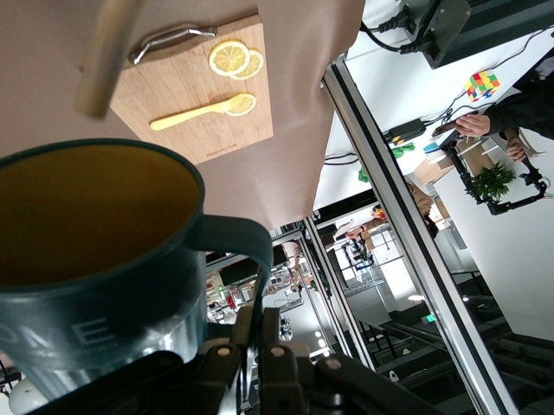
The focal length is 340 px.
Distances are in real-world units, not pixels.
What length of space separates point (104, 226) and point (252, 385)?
100 mm

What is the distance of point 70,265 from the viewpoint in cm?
15.8

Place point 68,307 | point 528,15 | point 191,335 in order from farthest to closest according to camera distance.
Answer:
point 528,15 → point 191,335 → point 68,307

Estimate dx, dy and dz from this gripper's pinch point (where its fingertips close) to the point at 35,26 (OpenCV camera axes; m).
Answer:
(-0.244, -0.256, 0.184)

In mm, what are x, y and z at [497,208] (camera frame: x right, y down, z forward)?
(926, -10, 1416)

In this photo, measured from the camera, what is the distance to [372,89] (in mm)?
777

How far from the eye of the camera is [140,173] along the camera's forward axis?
0.148 meters

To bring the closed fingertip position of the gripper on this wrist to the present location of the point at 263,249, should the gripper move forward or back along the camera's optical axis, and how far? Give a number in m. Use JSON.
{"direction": "back", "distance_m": 0.041}

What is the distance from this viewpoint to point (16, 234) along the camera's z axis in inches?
5.35

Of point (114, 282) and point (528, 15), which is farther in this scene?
point (528, 15)

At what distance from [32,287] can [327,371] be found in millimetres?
87

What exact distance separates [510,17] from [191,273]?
58.6cm

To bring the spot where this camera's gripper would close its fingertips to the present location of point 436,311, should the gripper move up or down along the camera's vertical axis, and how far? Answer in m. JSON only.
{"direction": "down", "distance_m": 0.086}

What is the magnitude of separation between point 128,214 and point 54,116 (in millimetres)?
421

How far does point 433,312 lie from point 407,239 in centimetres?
11.3

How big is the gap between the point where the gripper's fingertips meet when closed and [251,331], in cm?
2.6

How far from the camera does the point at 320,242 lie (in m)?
1.758

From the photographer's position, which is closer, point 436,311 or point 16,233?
point 16,233

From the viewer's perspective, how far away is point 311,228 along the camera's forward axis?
1744 millimetres

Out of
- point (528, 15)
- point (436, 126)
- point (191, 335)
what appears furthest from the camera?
point (436, 126)

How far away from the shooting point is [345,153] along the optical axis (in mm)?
1115

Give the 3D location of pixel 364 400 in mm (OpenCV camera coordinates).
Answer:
(24, 53, 94)

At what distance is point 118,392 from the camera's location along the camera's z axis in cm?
9.4

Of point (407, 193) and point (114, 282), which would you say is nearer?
point (114, 282)

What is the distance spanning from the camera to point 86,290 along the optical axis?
88 millimetres

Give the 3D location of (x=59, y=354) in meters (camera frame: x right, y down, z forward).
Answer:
(-0.065, 0.042, 0.098)

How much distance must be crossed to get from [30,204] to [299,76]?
1.717ft
